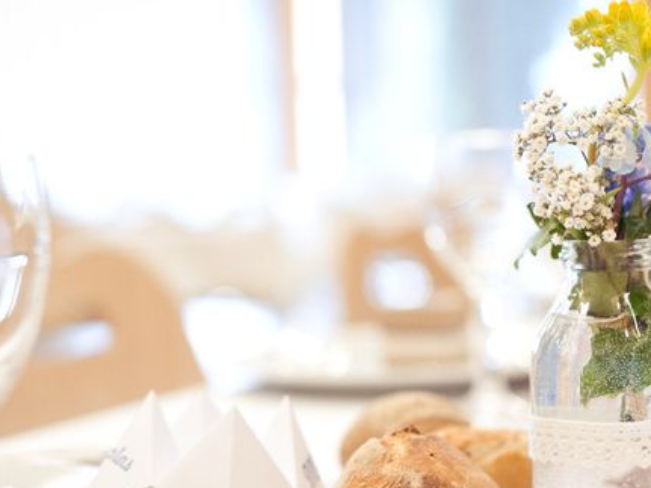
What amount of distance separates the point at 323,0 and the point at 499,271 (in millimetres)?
5684

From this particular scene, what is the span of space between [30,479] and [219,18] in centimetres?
611

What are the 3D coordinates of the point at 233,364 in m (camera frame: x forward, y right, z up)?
(1.42, -0.10, -0.13)

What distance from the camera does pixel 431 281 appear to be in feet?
9.54

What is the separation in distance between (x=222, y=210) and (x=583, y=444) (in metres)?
5.72

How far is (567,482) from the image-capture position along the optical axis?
0.64 m

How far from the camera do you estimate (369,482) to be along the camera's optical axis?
637 millimetres

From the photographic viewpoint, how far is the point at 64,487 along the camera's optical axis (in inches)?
30.2

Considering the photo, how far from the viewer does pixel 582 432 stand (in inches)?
25.2

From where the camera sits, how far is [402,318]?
1.60 metres

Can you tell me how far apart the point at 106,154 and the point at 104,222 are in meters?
0.71

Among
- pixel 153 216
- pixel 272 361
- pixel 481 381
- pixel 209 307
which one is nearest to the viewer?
pixel 481 381

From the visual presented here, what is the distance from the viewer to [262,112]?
6789 mm

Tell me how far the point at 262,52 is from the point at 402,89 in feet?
2.59

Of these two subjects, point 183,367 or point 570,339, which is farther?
point 183,367

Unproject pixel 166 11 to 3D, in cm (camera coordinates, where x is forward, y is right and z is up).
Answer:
(677, -84, 123)

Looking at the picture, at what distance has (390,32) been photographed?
6509 mm

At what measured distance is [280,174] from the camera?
6713 mm

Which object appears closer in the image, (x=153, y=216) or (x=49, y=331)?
(x=49, y=331)

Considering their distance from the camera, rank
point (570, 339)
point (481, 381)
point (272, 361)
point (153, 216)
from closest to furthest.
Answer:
point (570, 339)
point (481, 381)
point (272, 361)
point (153, 216)

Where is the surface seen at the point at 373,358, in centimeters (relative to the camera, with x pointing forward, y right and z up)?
(148, 6, -13)

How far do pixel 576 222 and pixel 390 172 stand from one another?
5485 millimetres
